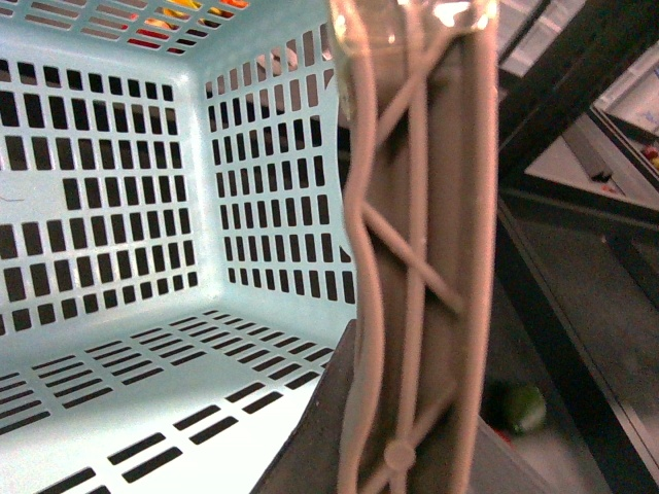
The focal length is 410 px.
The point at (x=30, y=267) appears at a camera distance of 0.29 m.
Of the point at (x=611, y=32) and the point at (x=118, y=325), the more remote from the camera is the point at (x=611, y=32).
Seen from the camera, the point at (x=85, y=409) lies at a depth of 0.22 m.
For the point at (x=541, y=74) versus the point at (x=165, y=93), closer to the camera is the point at (x=165, y=93).
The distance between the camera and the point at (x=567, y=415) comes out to 0.71 m.
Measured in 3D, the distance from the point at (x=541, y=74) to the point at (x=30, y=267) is 0.89 m.
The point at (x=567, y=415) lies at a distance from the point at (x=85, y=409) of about 0.76 m.
